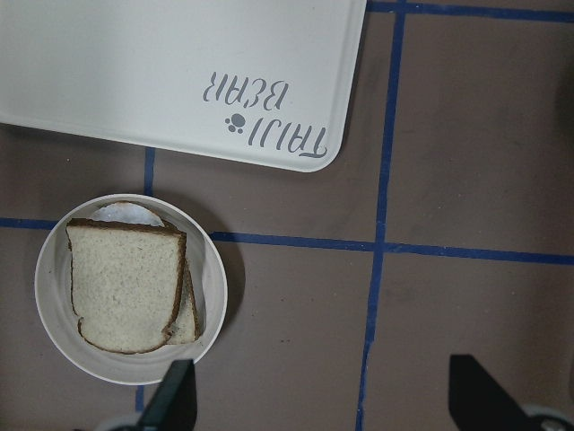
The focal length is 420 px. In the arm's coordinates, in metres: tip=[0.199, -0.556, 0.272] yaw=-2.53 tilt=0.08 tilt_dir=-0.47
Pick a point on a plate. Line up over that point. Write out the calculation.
Plate: at (53, 314)
Going straight down, the gripper lands at: (311, 259)
Offset right in the picture ≈ -0.272 m
Offset up in the picture ≈ -0.050 m
Picture right, in the arm's axes = (cos(yaw), sin(yaw)) = (cos(-2.53), sin(-2.53)) = (-0.819, -0.574)
Picture up, in the arm's axes = (-sin(yaw), cos(yaw)) = (0.574, -0.819)
Move = offset right × picture right + offset up × picture up = -0.272 × (-0.819, -0.574) + (-0.050) × (0.574, -0.819) = (0.194, 0.197) m
New position = tip + move = (0.199, -0.556) + (0.194, 0.197) = (0.393, -0.359) m
Distance to move = √(0.194² + 0.197²) = 0.276 m
Already lined up (within 0.02 m)? 0.276 ≥ 0.02, so no
